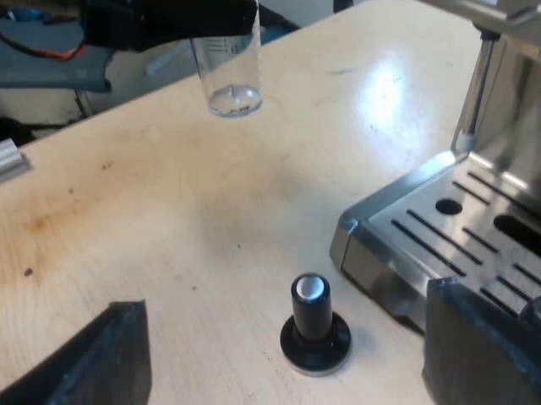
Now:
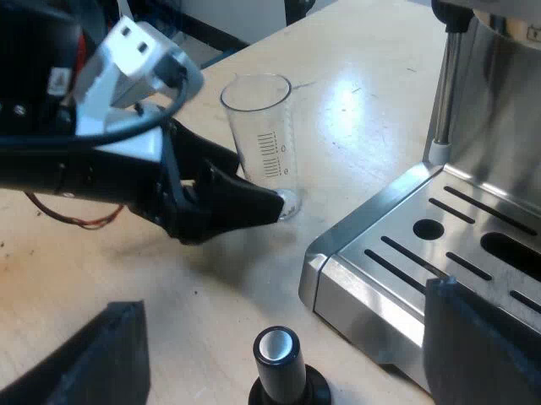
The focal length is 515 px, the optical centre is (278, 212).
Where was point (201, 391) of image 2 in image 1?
[240, 325]
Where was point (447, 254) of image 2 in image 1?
[463, 229]
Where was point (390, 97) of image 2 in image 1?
[427, 88]
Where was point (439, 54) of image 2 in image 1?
[478, 52]
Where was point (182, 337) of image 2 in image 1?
[226, 280]
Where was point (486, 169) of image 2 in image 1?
[508, 161]
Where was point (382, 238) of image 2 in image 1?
[408, 211]
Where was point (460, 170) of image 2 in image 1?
[483, 159]
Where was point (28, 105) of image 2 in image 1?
moved
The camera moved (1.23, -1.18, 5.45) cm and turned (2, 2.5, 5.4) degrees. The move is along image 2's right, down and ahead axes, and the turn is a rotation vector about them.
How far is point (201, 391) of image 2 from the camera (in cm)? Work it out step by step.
Same point in image 1: (240, 325)
Lens distortion: small
Without the rotation = (240, 325) rotated by (-2, -2.5, -5.4) degrees = (229, 349)
Disparity in y = 349 − 391 = -42 px
Pixels from centre = 349 − 212 = 137 px
Depth = (focal length × move down − pixels from centre × move ahead) ÷ disparity = (515 × (-1.18) − 137 × 5.45) ÷ (-42) = (-607.7 − 746.65) ÷ (-42) = -1354.35 ÷ (-42) = 32.2 cm
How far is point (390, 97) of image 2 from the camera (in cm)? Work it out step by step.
Same point in image 1: (427, 88)
Lens distortion: small
Without the rotation = (427, 88) rotated by (-2, -2.5, -5.4) degrees = (391, 96)
Disparity in x = 391 − 390 = 1 px, too small to triangulate
Estimated depth ≈ 54.7 cm
